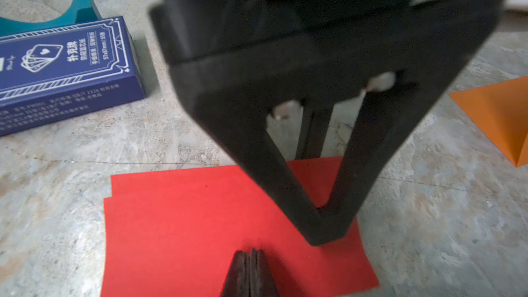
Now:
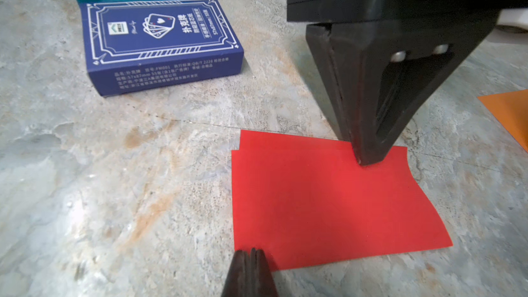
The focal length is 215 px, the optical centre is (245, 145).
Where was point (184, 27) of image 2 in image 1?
[70, 55]
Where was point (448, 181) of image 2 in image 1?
[390, 209]
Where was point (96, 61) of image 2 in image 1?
out of view
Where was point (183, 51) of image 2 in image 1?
[59, 83]
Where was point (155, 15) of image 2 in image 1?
[41, 45]
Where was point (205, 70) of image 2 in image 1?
[95, 100]
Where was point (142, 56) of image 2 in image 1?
[8, 95]
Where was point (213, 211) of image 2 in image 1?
[70, 271]
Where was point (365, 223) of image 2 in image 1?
hidden
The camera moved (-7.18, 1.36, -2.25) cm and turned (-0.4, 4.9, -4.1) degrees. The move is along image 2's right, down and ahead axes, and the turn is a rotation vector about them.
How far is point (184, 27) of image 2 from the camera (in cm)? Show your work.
Same point in image 1: (70, 55)
Lens distortion: small, but non-square pixels can throw off triangulation
Depth ≈ 14.1 cm
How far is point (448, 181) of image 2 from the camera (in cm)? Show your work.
Same point in image 1: (390, 209)
Lens distortion: small
Without the rotation = (390, 209) rotated by (0.4, -4.9, 4.1) degrees = (360, 213)
Parallax in x = 360 - 448 = -88 px
Pixels from centre = 360 - 245 = 115 px
Depth = (focal length · move right - pixels from centre · move ahead) / parallax = (215 · (-7.18) - 115 · (-2.25)) / (-88) = (-1543.7 - (-258.75)) / (-88) = -1284.95 / (-88) = 14.6 cm
